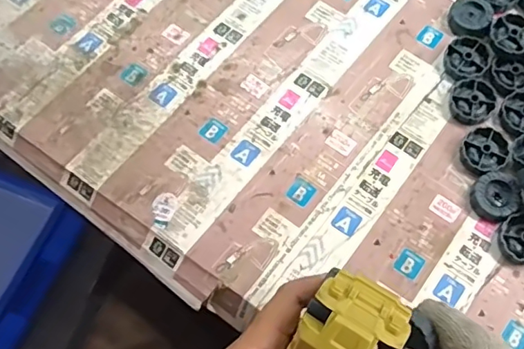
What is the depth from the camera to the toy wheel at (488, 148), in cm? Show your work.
Opposite edges: (459, 152), (510, 152)
True size across the view ≈ 4.3 cm
Apparent size = 510 - 459 = 51 px
Focal length ≈ 500 px
Depth = focal length · true size / apparent size = 500 · 4.3 / 51 = 42.2 cm
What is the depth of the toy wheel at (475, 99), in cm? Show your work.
Opposite edges: (448, 102), (497, 102)
True size across the view ≈ 4.2 cm
Apparent size = 497 - 448 = 49 px
Depth = focal length · true size / apparent size = 500 · 4.2 / 49 = 42.9 cm
